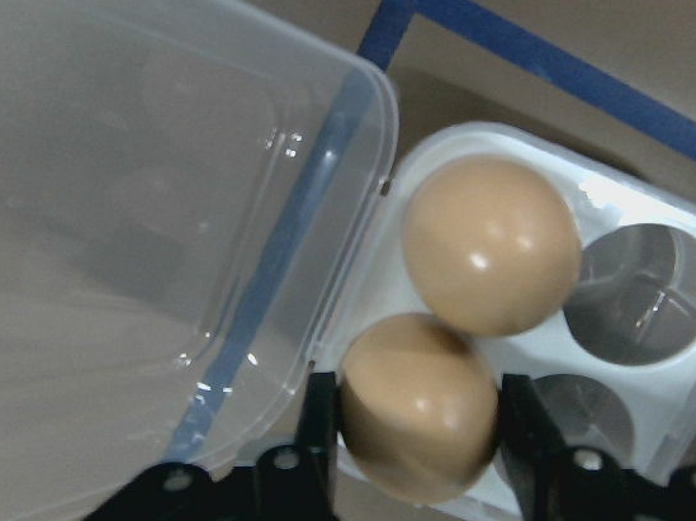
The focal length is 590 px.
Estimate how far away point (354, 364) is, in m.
0.148
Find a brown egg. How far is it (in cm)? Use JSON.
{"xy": [417, 389], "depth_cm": 13.8}
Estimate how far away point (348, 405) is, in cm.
14.6
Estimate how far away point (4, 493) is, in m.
0.205
